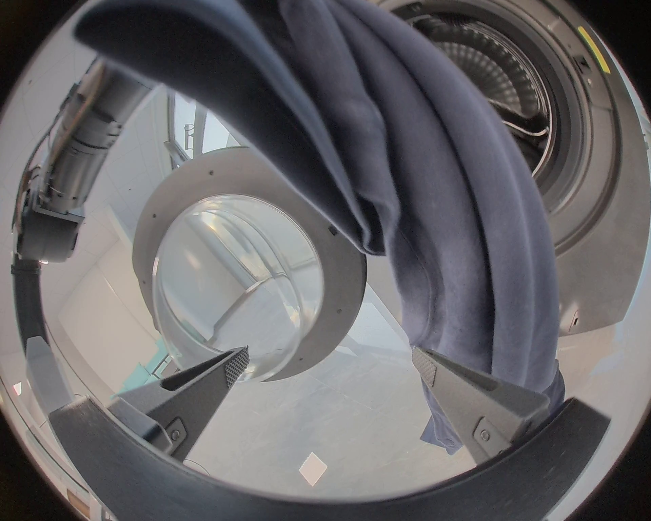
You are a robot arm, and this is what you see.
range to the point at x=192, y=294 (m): 0.257
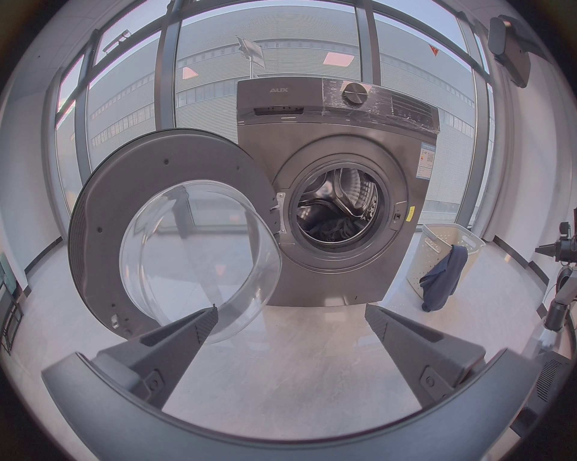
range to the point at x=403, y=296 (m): 0.681
